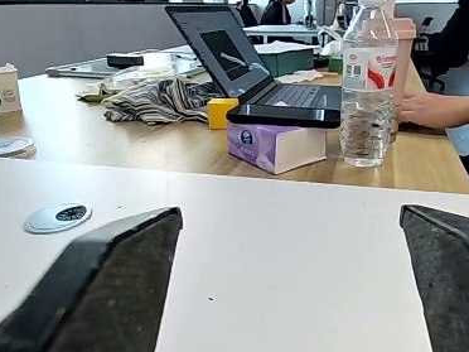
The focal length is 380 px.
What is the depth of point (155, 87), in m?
0.794
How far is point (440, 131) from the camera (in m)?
0.713
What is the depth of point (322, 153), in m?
0.570
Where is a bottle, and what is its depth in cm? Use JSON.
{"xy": [371, 39], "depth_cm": 47.4}
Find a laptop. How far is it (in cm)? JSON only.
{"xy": [211, 28], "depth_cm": 86.4}
